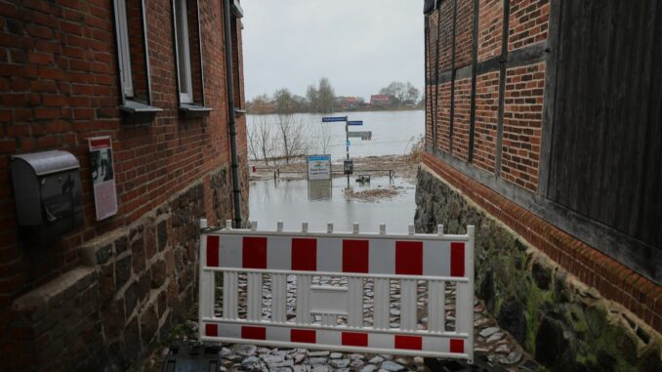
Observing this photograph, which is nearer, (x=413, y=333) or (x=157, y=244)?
(x=413, y=333)

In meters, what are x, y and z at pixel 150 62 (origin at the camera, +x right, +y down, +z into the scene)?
(-1.48, -1.01, 4.09)

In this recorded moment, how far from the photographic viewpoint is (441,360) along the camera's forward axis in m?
3.42

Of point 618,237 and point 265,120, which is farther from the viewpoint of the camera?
point 265,120

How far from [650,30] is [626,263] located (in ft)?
4.02

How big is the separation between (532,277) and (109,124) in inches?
128

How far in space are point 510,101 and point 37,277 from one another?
13.1ft

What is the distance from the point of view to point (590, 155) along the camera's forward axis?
124 inches

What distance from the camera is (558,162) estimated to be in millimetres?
3625

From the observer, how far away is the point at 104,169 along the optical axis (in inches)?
120

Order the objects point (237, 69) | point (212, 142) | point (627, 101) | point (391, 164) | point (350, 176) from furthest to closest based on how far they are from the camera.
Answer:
point (391, 164) → point (350, 176) → point (237, 69) → point (212, 142) → point (627, 101)

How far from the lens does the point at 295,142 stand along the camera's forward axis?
32.8 m

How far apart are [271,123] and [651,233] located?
3285cm

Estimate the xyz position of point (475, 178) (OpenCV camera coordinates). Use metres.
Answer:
(1.71, -0.09, 5.88)

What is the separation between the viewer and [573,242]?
3.31 m

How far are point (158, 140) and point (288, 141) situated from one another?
96.8 ft

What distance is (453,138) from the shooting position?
23.5 feet

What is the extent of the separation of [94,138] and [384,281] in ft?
6.73

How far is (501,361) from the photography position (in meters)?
3.84

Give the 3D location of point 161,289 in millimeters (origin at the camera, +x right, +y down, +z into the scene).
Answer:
(-1405, 858, 4133)

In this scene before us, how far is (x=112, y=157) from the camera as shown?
10.5ft

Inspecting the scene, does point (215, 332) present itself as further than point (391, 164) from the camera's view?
No

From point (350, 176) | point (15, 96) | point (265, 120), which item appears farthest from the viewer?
point (265, 120)
